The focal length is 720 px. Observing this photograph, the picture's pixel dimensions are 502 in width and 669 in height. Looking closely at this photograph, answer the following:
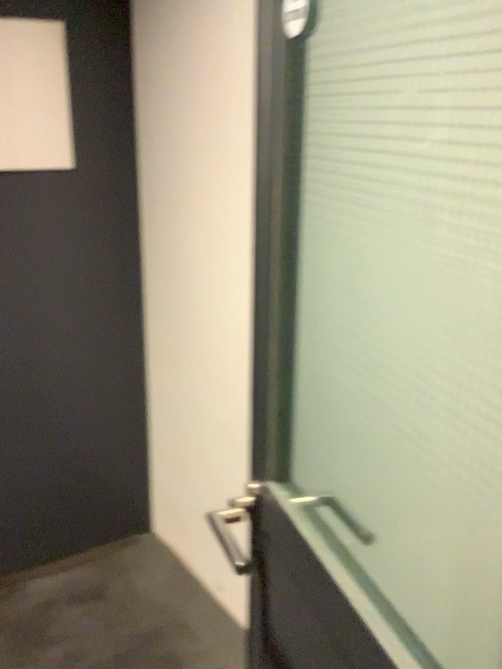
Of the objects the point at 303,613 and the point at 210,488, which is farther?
the point at 210,488

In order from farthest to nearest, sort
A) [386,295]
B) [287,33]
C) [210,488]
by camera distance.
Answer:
1. [210,488]
2. [287,33]
3. [386,295]

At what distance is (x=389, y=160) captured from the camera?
2.31 feet

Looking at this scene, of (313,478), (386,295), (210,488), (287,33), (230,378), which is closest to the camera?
(386,295)

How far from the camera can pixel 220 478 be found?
227 centimetres

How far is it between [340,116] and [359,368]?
26cm

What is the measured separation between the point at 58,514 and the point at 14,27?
1.61 metres

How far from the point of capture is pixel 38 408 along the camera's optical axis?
2413mm

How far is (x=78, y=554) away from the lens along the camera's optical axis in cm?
262

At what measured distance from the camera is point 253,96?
969 millimetres

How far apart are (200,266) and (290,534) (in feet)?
4.24

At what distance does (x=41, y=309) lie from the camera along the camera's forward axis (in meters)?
2.34

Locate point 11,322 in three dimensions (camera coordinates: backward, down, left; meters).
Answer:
(-2.30, -0.04, 0.77)

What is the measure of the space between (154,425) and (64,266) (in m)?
0.66

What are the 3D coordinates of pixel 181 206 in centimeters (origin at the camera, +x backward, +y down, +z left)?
(-214, -38, 21)

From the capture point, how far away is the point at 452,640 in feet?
2.22

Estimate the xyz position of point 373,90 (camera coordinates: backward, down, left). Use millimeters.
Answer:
(-711, -241, -121)

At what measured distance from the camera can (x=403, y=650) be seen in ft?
2.37

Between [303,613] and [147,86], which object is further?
[147,86]

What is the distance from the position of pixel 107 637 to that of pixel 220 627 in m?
0.35

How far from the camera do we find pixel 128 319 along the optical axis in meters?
2.52

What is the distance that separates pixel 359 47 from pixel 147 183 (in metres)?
1.74

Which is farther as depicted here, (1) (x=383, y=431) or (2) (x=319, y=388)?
(2) (x=319, y=388)
